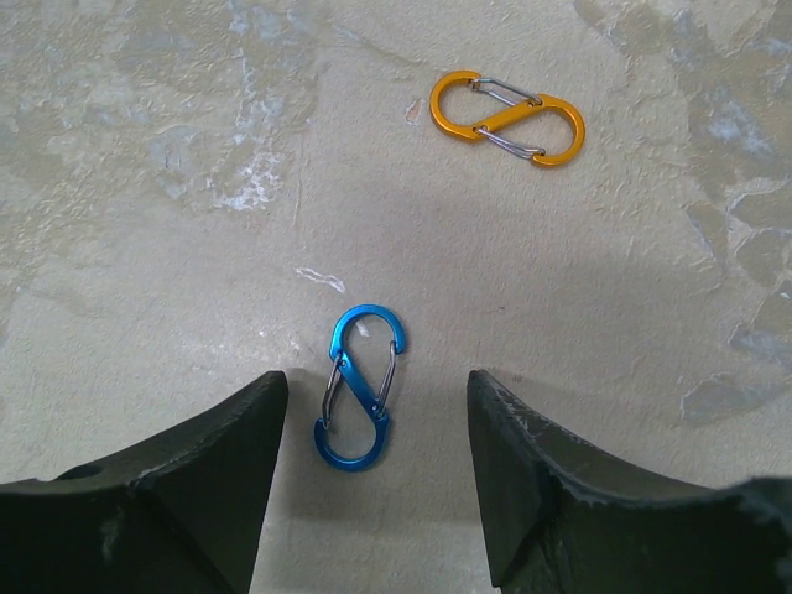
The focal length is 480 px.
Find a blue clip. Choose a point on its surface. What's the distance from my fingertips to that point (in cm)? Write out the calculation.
Where the fingertips would meet: pixel (375, 382), depth ≈ 14.8 cm
Blue clip: pixel (373, 402), depth ≈ 15.0 cm
Ahead = object depth - fingertip depth = 15.0 - 14.8 = 0.2 cm
Right of the fingertips ≈ -0.1 cm
Down from the fingertips ≈ 0.7 cm
Straight-line distance = √(ahead² + right² + down²) = √(0.2² + (-0.1)² + 0.7²) = 0.7 cm
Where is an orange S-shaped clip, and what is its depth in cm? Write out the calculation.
Pixel: (532, 105)
Edge pixels: (432, 93), (582, 143)
Apparent size = √((582 - 432)² + (143 - 93)²) = 158 px
Physical size ≈ 5.0 cm
Depth = focal length × physical size / apparent size = 480 × 5.0 / 158 = 15.2 cm
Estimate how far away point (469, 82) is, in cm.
15.8
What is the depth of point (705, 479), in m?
0.147
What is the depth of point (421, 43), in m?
0.163
